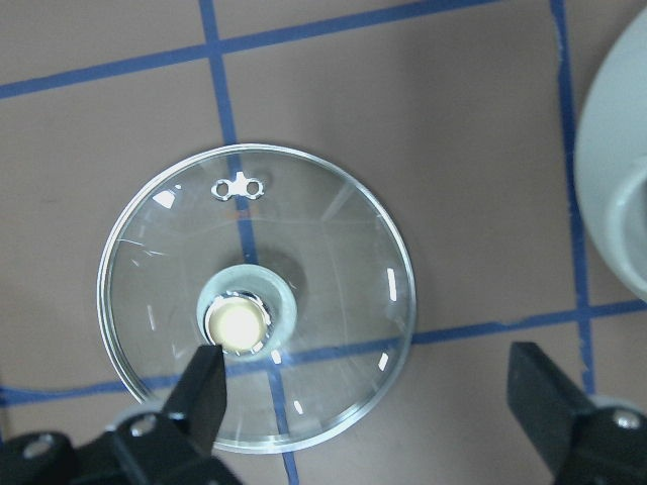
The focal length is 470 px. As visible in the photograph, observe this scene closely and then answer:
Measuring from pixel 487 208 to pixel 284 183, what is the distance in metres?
0.145

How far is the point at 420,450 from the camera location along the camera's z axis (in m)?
0.359

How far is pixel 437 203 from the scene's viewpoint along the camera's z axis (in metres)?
0.335

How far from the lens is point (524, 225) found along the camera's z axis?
1.097 feet

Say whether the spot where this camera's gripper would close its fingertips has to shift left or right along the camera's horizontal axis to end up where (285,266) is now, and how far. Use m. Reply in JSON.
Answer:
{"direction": "left", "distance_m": 0.045}

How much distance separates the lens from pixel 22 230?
1.140 ft

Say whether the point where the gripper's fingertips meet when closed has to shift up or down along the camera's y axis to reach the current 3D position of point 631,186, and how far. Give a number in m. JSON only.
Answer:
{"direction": "up", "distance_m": 0.066}

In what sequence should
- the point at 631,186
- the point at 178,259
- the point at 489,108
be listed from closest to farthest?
the point at 631,186 → the point at 489,108 → the point at 178,259

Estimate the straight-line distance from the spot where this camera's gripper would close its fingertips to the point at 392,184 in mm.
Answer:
194

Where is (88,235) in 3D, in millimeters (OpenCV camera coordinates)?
(-178, -3, 346)

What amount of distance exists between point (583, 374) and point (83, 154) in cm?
39.8

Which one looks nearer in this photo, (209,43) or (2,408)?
(209,43)

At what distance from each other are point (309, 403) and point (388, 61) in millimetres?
254

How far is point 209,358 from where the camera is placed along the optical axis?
0.430 feet

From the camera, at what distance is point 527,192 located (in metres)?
0.331

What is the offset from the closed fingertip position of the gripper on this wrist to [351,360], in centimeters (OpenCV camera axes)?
(0.3, 5.0, 19.2)

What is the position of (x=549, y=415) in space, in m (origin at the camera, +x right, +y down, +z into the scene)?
(0.054, 0.043, 0.117)

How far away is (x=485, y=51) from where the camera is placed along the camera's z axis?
0.320 meters

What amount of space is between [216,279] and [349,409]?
0.457 feet

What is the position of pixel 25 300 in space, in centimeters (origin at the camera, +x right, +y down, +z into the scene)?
(-23.0, 4.5, 35.4)

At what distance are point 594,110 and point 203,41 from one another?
0.268 m

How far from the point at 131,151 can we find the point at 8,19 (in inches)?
4.88

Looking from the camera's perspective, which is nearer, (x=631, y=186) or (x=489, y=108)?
(x=631, y=186)

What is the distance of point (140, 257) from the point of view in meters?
0.346

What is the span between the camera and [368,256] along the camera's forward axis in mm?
341

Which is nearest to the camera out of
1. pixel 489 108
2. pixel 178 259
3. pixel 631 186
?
pixel 631 186
